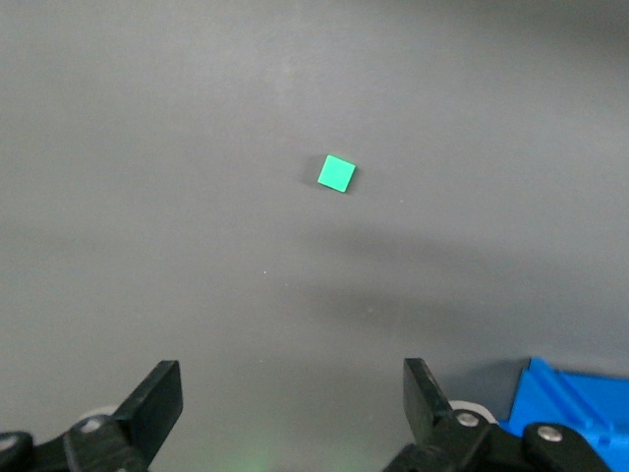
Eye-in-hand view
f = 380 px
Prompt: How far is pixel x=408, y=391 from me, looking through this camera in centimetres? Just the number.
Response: 14.5

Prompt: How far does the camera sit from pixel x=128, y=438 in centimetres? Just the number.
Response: 11.2

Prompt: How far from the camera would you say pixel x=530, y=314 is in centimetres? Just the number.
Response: 53.4

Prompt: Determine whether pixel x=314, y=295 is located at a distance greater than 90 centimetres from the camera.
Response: No.

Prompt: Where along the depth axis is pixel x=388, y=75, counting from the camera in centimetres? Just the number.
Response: 46.1

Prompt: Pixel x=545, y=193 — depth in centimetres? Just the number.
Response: 48.9

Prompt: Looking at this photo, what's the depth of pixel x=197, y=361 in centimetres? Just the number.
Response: 57.9

